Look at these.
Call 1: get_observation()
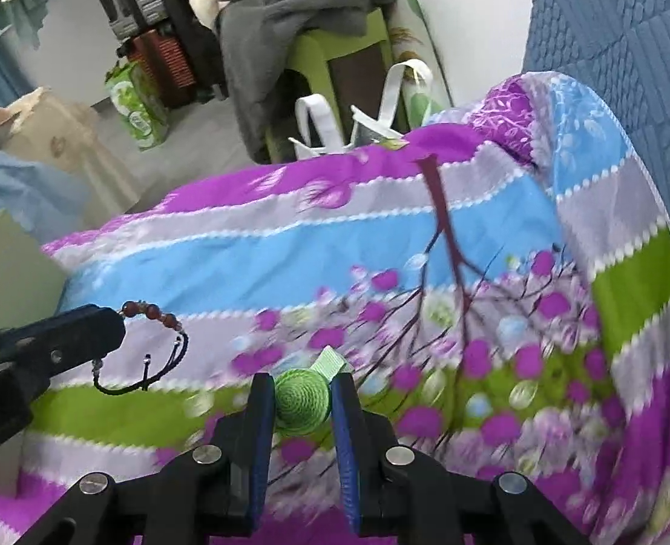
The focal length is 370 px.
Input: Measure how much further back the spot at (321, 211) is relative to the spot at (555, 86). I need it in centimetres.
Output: 9.1 cm.
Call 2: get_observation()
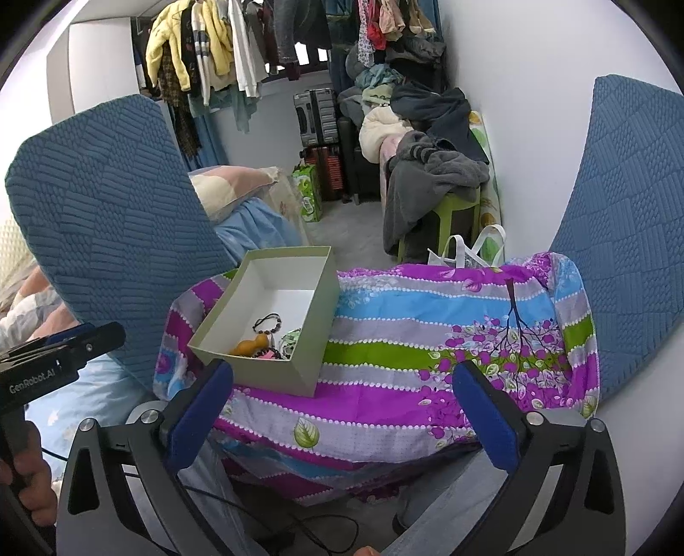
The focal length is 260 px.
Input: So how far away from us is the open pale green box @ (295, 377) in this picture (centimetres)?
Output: 32.6 cm.
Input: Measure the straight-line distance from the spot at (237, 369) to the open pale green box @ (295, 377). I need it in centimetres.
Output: 9.3 cm.
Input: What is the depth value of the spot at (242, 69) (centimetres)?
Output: 91.9 cm.
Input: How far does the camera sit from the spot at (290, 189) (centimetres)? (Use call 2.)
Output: 97.2 cm.
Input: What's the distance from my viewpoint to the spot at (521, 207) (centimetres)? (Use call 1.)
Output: 25.5 cm.
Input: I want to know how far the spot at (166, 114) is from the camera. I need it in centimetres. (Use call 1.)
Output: 142.6 cm.
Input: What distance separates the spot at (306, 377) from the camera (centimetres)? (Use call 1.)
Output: 11.9 cm.
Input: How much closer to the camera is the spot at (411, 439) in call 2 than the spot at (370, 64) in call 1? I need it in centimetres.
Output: 38.3 cm.
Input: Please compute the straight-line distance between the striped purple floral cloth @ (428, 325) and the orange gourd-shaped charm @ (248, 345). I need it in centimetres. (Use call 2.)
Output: 31.9 cm.
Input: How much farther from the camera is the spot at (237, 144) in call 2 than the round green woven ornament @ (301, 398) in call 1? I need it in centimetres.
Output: 209.4 cm.
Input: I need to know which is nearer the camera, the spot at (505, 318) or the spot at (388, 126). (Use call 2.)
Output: The spot at (505, 318).
